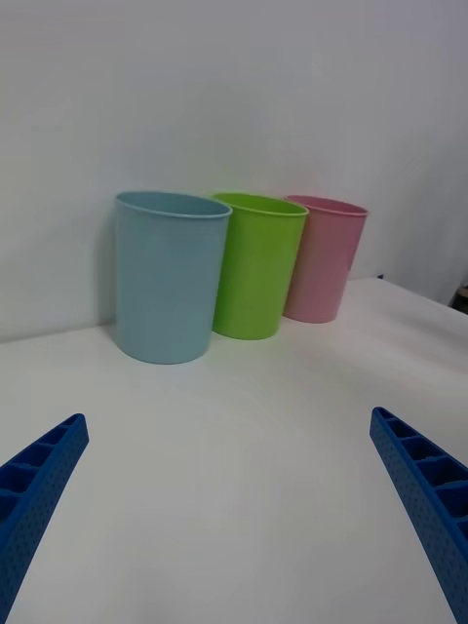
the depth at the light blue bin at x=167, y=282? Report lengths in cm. Its depth is about 48.9cm.
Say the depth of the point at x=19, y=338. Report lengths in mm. Around 554mm.
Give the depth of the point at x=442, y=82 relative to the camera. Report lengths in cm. 88.1cm.
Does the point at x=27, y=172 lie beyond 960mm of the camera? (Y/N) N
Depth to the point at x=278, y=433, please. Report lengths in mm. It's about 444mm away.
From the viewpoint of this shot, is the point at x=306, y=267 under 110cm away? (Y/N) Y
